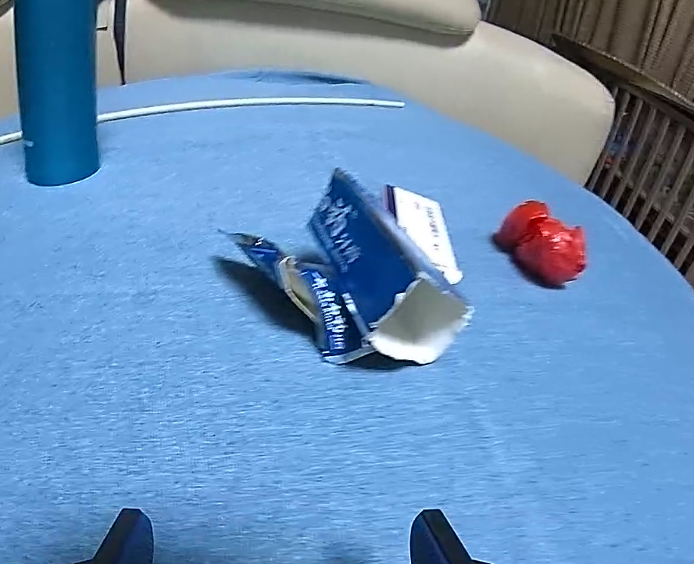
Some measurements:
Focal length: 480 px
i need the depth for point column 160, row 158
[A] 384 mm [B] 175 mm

[A] 384 mm

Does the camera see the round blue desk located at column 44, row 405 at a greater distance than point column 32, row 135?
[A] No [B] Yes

[A] No

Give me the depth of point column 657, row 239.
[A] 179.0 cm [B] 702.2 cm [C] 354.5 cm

[A] 179.0 cm

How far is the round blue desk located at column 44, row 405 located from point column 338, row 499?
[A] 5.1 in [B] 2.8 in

[A] 5.1 in

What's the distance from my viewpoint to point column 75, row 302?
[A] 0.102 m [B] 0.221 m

[B] 0.221 m

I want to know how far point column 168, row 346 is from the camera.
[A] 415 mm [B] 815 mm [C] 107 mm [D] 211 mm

[D] 211 mm

